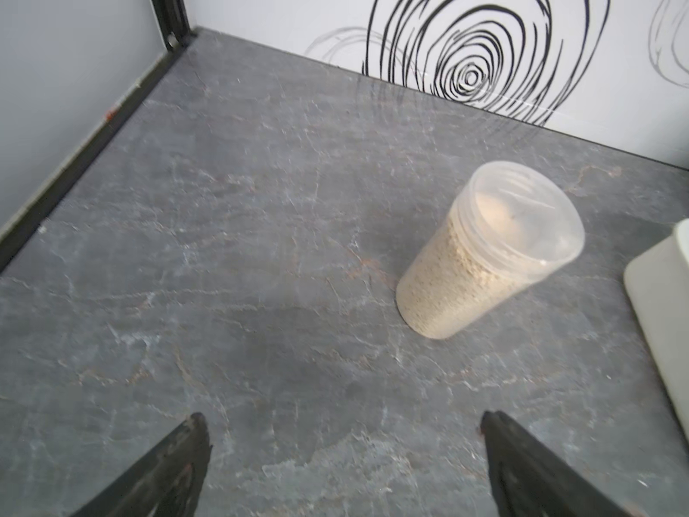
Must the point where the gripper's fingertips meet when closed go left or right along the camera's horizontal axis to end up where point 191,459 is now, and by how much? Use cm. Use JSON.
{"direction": "left", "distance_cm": 4.5}

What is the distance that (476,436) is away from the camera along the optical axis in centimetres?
20.9

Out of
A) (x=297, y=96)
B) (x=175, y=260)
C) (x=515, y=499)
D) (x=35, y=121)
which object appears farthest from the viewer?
(x=297, y=96)

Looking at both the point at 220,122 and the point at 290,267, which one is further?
the point at 220,122

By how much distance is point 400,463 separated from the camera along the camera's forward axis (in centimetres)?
19.3

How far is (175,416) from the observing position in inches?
7.24

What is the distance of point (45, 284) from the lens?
0.207 m

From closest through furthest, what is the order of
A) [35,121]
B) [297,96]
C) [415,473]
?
1. [415,473]
2. [35,121]
3. [297,96]

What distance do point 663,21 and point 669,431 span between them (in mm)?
450

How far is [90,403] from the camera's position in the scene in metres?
0.179

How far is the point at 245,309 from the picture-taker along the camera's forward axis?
22.4cm

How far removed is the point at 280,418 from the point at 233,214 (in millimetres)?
166

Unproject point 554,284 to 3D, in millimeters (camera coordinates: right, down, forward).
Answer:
(212, 25, 291)

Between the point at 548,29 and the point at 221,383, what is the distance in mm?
543

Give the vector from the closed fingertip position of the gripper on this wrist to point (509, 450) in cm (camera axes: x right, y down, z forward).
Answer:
(4.5, -0.1, -1.5)

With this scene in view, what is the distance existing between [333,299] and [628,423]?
10.23 inches

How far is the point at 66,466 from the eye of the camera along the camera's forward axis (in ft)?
0.536

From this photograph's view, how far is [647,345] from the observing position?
0.275 m

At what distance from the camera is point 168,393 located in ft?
0.620

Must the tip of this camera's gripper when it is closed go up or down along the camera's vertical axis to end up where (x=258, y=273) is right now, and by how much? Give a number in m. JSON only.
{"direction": "up", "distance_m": 0.039}

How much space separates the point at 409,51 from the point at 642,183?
374 mm

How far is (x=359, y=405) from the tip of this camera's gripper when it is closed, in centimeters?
12.1

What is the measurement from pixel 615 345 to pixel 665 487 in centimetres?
10.1

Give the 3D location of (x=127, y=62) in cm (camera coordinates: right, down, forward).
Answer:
(-26.6, -22.4, 35.6)

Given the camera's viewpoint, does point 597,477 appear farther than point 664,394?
No

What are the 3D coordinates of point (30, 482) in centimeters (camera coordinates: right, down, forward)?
(-17.3, 11.5, 15.8)

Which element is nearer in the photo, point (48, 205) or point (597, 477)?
point (597, 477)
